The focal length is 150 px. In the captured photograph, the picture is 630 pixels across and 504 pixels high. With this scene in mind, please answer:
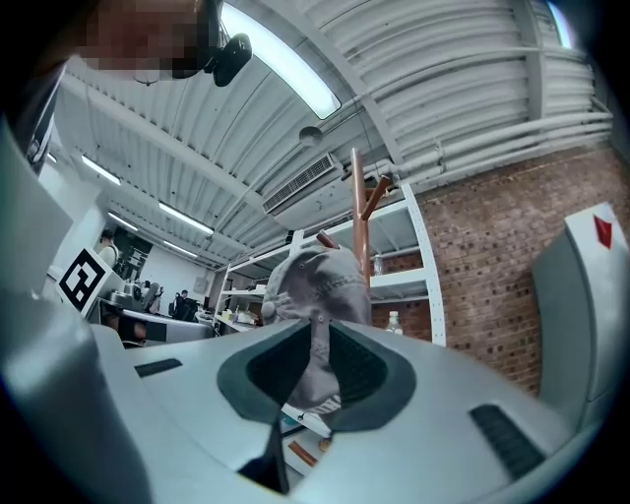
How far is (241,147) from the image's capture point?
149.9cm

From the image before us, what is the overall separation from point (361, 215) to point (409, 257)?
121.3cm

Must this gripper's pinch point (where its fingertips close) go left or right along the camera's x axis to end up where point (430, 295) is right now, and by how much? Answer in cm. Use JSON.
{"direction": "right", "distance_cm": 48.1}

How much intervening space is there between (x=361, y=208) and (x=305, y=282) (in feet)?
0.72

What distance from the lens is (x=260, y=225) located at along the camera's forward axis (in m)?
2.96

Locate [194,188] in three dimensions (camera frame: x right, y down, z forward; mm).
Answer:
(-2156, -1080, 2108)

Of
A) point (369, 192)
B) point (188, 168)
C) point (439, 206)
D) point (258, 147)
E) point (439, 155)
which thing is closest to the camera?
point (369, 192)

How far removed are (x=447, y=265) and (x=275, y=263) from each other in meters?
1.83

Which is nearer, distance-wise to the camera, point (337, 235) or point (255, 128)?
point (337, 235)

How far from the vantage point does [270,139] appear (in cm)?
141.0

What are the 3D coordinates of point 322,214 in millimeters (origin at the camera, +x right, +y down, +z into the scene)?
(94, -477, 1988)

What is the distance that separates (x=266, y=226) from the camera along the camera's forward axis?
2.97m

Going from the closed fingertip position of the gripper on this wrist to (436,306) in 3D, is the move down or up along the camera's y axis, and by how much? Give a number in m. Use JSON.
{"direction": "down", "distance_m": 0.176}

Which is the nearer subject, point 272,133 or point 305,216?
point 272,133

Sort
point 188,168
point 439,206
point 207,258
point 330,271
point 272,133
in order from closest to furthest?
point 330,271 → point 439,206 → point 272,133 → point 188,168 → point 207,258

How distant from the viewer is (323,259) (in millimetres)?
187

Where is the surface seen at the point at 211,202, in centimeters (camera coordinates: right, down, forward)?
(-199.1, -89.4, 243.0)

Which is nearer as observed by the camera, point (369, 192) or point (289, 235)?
point (369, 192)

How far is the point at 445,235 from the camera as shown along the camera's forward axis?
1061mm

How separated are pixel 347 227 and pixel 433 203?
104.5 centimetres

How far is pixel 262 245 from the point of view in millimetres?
3512

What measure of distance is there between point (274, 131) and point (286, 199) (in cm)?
82.4

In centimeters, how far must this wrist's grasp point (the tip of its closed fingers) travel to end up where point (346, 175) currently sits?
50.0

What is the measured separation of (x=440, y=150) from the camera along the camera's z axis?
3.016 ft

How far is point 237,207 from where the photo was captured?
2.49 m

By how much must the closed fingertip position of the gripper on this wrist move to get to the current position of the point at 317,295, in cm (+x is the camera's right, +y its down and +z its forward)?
(0.9, 0.1, 6.0)

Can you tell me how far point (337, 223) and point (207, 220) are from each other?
304.4 cm
